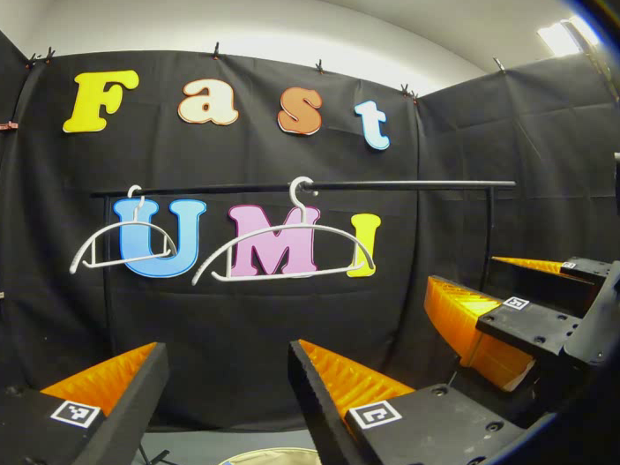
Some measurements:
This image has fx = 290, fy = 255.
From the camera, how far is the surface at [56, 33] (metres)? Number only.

0.707

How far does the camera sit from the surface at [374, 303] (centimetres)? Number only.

122.8

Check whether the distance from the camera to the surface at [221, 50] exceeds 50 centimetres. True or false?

true

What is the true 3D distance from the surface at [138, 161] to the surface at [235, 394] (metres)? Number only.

1.120

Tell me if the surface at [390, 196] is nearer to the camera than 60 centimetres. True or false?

false

